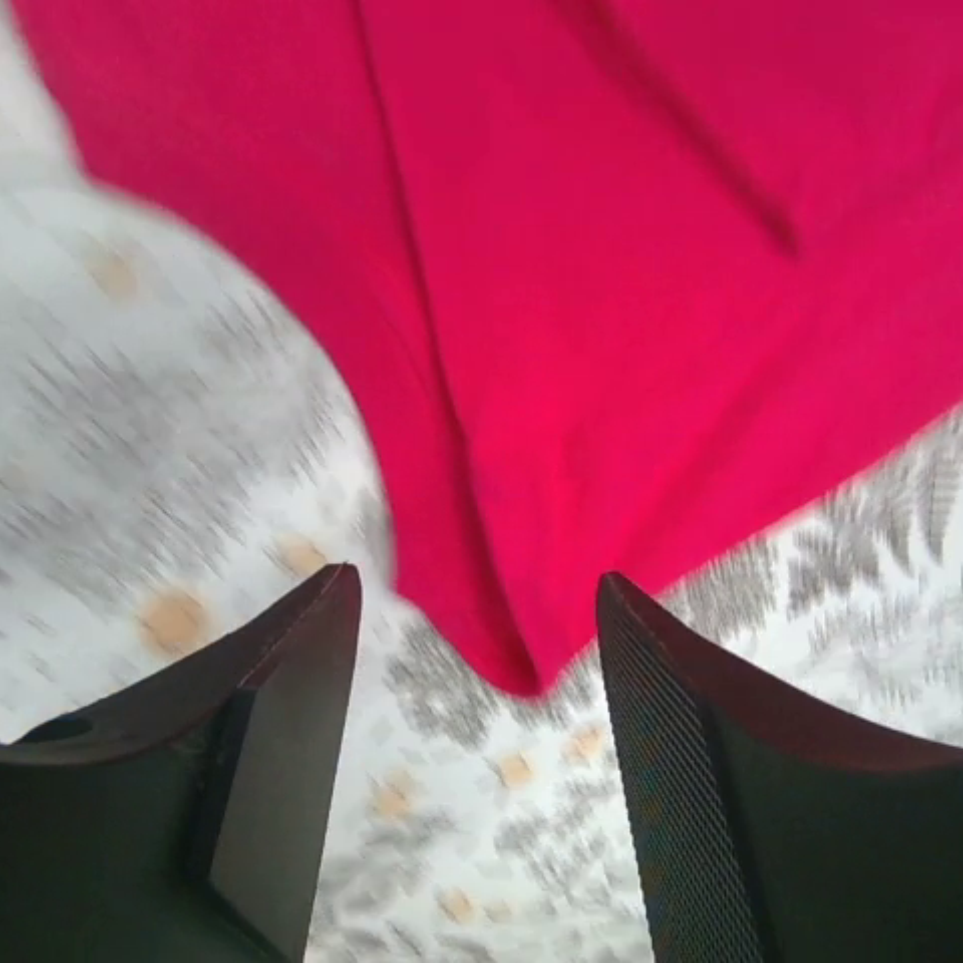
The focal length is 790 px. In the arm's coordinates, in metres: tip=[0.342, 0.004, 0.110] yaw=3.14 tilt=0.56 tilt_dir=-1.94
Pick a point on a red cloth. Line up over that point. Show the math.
Red cloth: pixel (638, 265)
Where the gripper would land: (405, 439)
Offset right in the picture ≈ 0.070 m
Offset up in the picture ≈ 0.050 m
Picture right, in the arm's axes = (cos(yaw), sin(yaw)) = (cos(3.14), sin(3.14)) = (-1.000, 0.002)
Picture up, in the arm's axes = (-sin(yaw), cos(yaw)) = (-0.002, -1.000)
Move = offset right × picture right + offset up × picture up = 0.070 × (-1.000, 0.002) + 0.050 × (-0.002, -1.000) = (-0.070, -0.050) m
Target = tip + move = (0.342, 0.004) + (-0.070, -0.050) = (0.272, -0.046) m
Distance to move = √((-0.070)² + (-0.050)²) = 0.086 m
Lined up to begin with (within 0.02 m)? 0.086 ≥ 0.02, so no
